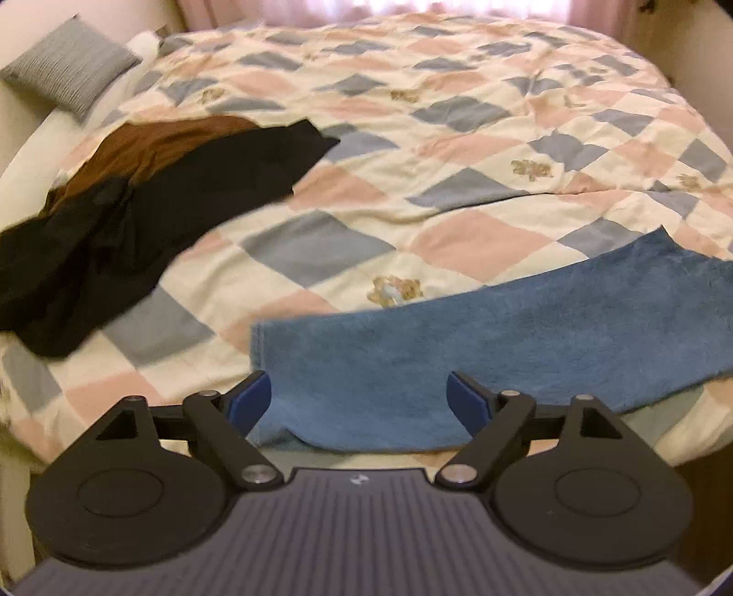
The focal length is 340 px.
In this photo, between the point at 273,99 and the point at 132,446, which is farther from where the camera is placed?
the point at 273,99

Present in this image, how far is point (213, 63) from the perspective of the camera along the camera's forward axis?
774mm

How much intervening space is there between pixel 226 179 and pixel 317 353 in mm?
338

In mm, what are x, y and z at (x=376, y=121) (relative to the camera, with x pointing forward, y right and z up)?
(639, 32, 349)

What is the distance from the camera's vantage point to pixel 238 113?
649 mm

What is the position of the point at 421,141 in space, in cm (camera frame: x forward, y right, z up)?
(60.3, 11.7, 28.8)

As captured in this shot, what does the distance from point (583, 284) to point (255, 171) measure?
54.4 cm

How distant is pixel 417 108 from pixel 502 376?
578mm

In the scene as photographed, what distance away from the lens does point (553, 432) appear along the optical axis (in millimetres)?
79

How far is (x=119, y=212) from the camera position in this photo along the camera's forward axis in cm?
45.3

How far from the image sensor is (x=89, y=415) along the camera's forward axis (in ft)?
1.131

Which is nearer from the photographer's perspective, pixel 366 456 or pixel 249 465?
pixel 249 465

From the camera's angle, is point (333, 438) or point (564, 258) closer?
point (333, 438)

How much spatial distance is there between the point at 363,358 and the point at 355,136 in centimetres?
43.4

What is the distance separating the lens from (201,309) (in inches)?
17.13

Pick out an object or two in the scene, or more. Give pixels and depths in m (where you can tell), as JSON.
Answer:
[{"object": "grey pillow", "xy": [69, 64]}, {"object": "checked quilt", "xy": [458, 137], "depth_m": 0.593}, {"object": "jeans", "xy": [458, 352], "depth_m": 0.382}]

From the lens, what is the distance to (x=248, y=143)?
1.849 feet

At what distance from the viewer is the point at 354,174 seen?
0.564 meters
